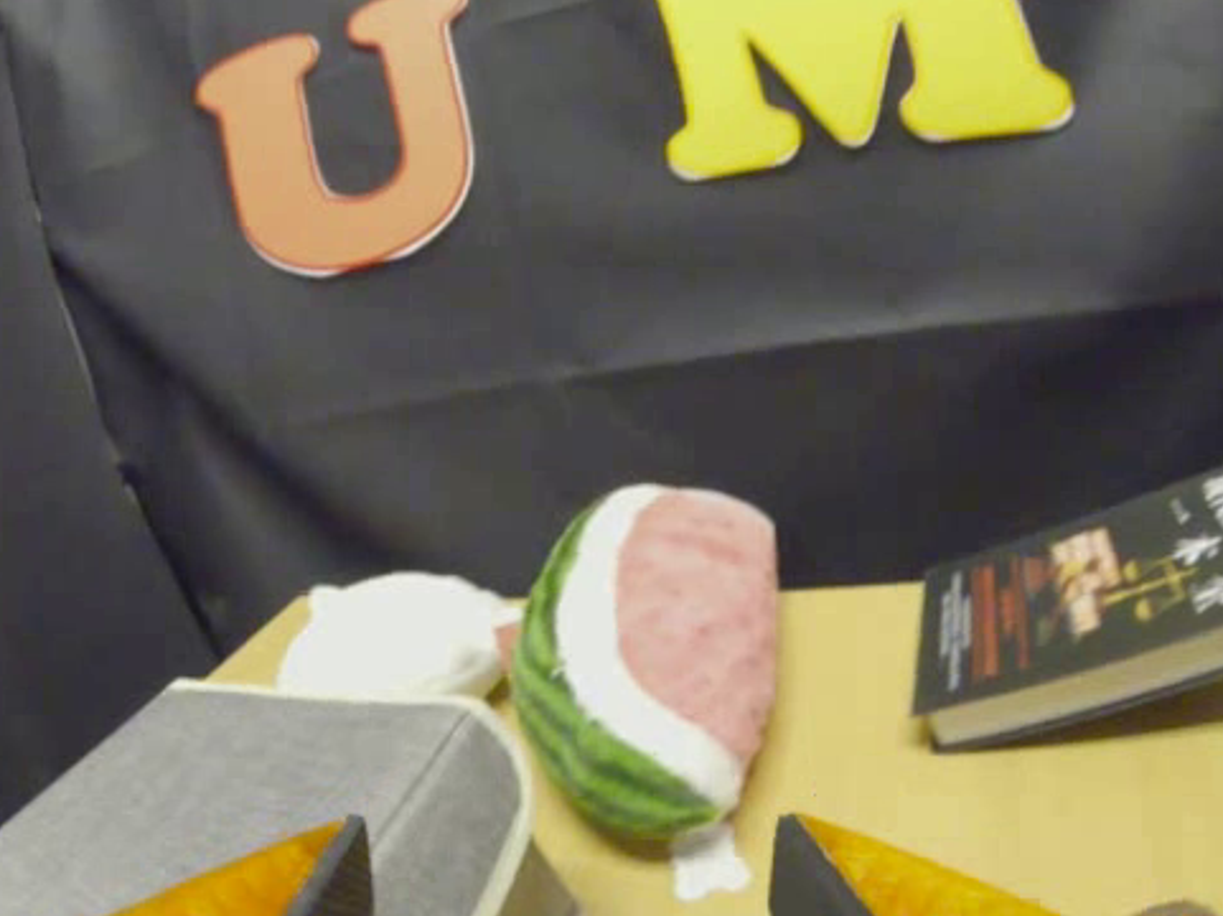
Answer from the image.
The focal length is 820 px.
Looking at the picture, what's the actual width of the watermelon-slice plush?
Roughly 5.7 in.
